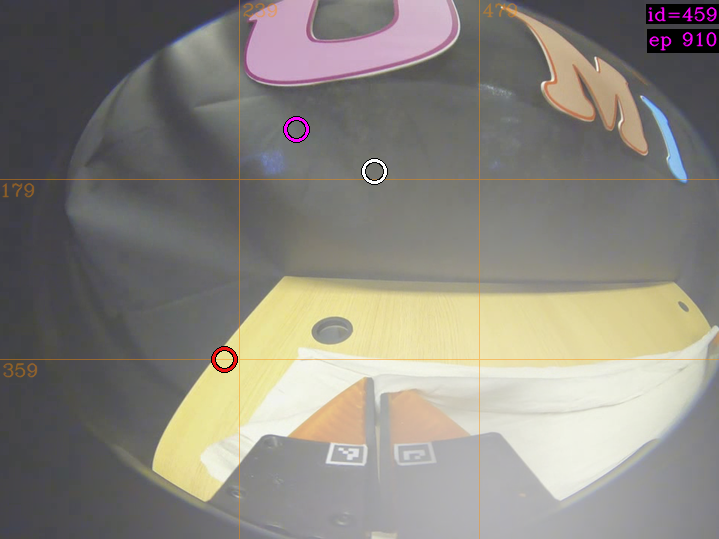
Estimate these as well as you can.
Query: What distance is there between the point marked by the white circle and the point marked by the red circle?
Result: approx. 329 mm
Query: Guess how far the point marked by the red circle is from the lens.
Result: approx. 253 mm
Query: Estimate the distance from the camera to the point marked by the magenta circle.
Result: approx. 245 mm
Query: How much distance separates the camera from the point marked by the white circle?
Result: approx. 269 mm
